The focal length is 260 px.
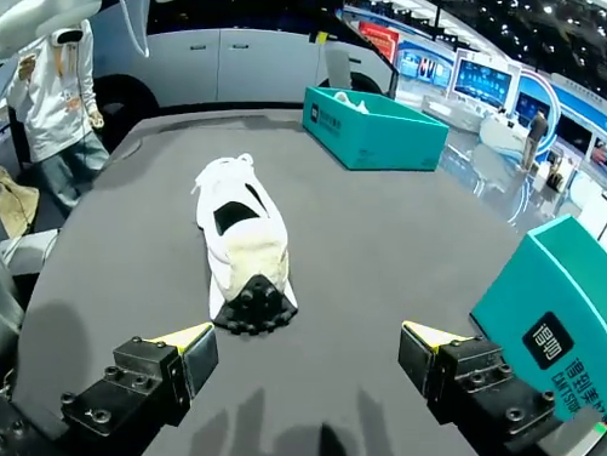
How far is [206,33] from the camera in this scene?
1.823m

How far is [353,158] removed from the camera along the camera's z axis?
1.865ft

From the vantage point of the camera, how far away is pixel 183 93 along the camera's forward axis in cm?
212.3

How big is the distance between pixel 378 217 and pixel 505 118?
679.5cm

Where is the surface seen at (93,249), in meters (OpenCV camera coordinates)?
(-0.326, 0.030, 0.300)

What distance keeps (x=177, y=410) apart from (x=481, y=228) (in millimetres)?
586

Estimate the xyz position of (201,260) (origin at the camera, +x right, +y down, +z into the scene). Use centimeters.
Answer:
(-13.5, 4.2, 31.9)

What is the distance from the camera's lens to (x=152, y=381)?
61mm

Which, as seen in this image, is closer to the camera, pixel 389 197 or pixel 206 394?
pixel 206 394

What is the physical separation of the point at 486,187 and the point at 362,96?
3.560 m

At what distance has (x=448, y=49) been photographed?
496.7 cm

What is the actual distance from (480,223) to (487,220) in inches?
1.75

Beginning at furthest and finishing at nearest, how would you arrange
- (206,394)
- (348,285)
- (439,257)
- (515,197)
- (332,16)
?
1. (515,197)
2. (332,16)
3. (439,257)
4. (348,285)
5. (206,394)

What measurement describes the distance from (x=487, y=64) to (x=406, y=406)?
307.61 inches

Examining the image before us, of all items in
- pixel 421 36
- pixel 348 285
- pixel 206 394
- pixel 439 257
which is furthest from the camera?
pixel 421 36

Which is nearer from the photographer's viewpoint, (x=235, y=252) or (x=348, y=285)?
(x=235, y=252)

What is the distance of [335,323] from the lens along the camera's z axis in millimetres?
267

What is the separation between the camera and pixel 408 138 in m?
0.573

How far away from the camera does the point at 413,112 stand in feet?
2.317

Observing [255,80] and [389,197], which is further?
[255,80]

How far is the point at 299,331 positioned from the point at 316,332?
0.018 meters

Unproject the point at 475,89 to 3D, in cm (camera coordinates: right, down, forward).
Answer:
(459.7, -380.0, 502.9)

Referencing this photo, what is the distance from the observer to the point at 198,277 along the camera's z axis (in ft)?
0.972
